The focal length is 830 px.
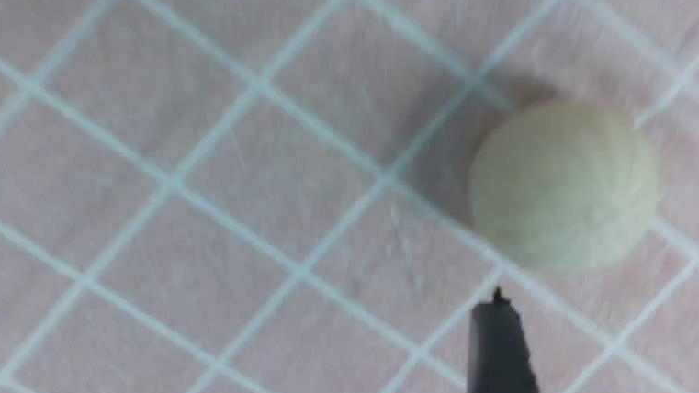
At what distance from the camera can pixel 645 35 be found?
257 millimetres

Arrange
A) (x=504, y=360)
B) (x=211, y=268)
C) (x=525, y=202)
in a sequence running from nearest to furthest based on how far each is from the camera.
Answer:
(x=504, y=360), (x=525, y=202), (x=211, y=268)

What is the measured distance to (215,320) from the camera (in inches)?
10.25

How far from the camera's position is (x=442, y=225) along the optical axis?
0.860ft

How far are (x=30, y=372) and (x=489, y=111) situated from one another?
162mm

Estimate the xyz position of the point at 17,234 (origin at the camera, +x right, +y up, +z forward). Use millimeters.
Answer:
(-98, -11, 247)

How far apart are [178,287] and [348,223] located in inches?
2.20

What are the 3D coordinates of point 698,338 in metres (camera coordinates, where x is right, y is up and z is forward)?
(0.116, -0.047, 0.282)

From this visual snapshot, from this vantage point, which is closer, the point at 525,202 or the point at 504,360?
the point at 504,360

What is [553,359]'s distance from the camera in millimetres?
277

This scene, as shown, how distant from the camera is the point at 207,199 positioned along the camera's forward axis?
25.1cm

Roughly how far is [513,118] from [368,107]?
1.78 inches

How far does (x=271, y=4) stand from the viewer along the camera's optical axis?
9.52 inches

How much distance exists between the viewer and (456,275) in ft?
0.874

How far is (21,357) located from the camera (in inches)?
10.06

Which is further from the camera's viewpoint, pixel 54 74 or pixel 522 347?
pixel 54 74

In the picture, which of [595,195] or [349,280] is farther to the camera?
[349,280]

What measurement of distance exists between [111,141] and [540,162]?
0.412 feet

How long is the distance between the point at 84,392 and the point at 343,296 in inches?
3.36

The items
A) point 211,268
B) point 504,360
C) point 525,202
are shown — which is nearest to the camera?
point 504,360

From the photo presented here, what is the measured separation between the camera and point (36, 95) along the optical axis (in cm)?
23.9

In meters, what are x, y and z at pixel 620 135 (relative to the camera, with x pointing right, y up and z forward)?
(0.083, 0.019, 0.258)

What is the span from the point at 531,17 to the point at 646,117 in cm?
4.9
